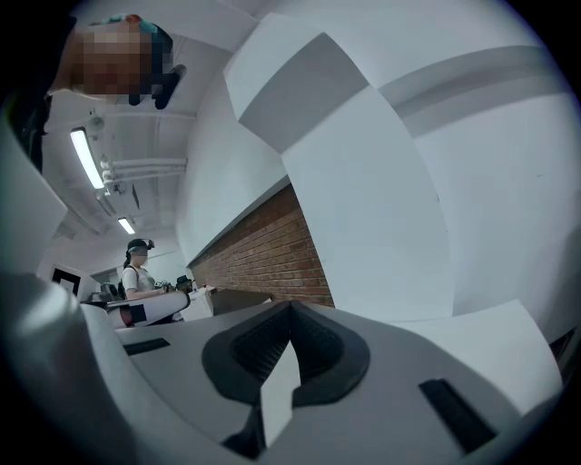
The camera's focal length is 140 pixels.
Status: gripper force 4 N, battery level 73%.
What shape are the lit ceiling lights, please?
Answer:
They are long, narrow bars.
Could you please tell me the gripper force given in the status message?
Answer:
It is 4 N.
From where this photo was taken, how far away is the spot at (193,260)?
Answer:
I'd estimate 265.8 centimetres.
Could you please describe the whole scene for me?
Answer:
This is a fisheye view of an indoor room with white walls and a stretch of reddish-brown brickwork. A black and grey gripper fills the lower part of the view, with large white panels rising on the right. On the left, a person wearing dark headgear is in the background, and another person with a blurred face leans in at the top.
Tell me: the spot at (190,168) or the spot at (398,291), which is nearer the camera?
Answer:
It looks like the spot at (398,291) is nearer.
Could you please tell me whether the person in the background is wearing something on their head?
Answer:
Yes, dark headgear.
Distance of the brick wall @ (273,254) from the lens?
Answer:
Depth: 95.7 centimetres.
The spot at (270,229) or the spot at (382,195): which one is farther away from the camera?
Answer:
I'd go with the spot at (270,229).
